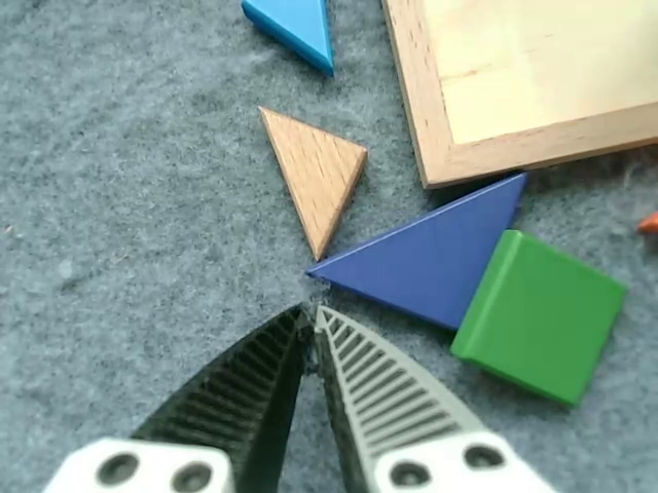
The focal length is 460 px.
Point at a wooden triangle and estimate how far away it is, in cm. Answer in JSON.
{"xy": [316, 174], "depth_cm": 13.2}
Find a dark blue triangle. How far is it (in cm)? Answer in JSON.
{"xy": [432, 257], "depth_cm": 12.6}
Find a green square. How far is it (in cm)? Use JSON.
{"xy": [537, 314], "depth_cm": 11.8}
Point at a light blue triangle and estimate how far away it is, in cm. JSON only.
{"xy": [293, 26], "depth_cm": 13.6}
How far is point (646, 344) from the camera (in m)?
0.127
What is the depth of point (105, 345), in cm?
14.1
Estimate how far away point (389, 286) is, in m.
0.126
